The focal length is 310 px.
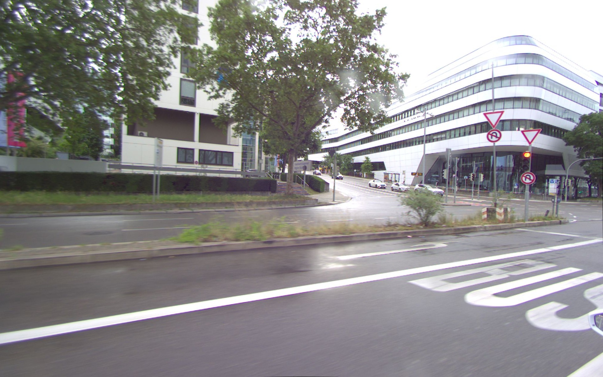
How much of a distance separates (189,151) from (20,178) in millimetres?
15970

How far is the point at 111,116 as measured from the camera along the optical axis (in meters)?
18.2

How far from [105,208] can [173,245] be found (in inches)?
464

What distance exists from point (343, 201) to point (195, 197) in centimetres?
1428

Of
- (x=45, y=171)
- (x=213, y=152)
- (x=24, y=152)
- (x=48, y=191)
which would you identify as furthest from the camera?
(x=213, y=152)

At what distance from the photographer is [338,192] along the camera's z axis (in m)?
41.0

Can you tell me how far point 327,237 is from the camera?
8.50 meters

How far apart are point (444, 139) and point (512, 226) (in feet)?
189

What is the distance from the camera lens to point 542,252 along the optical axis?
7943mm

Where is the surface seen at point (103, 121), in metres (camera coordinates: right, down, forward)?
(-11.29, -3.75, 17.43)

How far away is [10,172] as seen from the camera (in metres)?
19.6

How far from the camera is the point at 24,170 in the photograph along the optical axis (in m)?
19.9

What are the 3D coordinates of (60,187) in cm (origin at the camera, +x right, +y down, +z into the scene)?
(-1643, -23, 2088)

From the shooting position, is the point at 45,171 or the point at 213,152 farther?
the point at 213,152

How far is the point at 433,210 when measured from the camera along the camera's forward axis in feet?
37.3

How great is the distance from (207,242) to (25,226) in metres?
7.78

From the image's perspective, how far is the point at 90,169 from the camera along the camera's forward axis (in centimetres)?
2252

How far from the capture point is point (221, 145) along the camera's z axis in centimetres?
3628

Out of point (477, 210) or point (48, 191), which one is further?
point (48, 191)

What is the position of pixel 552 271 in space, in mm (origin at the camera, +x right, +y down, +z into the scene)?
(4771, 1487, 5934)

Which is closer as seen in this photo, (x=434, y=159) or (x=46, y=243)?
(x=46, y=243)

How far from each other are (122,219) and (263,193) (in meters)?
13.3

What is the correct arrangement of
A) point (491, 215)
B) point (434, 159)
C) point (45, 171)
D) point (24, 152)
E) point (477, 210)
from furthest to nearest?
point (434, 159), point (24, 152), point (45, 171), point (477, 210), point (491, 215)
